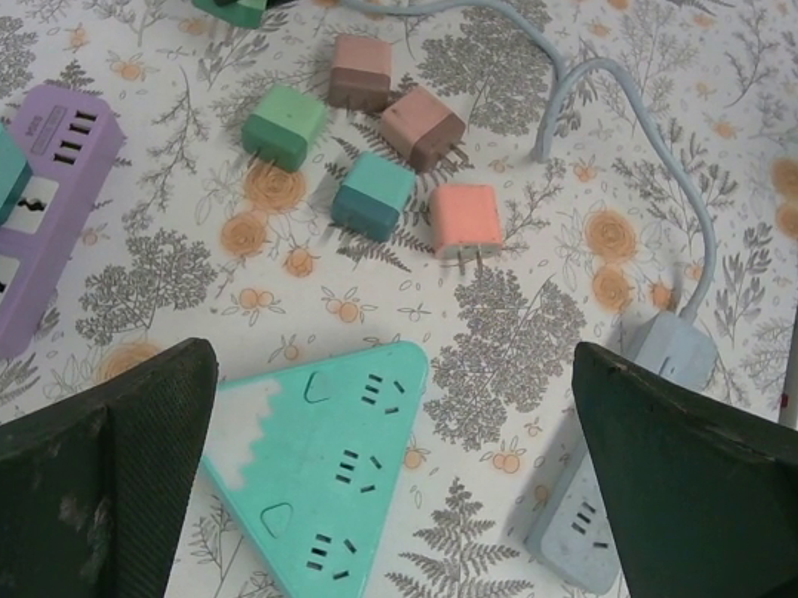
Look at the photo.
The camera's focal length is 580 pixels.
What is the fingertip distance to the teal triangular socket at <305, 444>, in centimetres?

16.1 centimetres.

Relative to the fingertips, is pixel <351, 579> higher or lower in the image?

Lower.

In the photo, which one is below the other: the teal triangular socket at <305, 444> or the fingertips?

The teal triangular socket at <305, 444>.

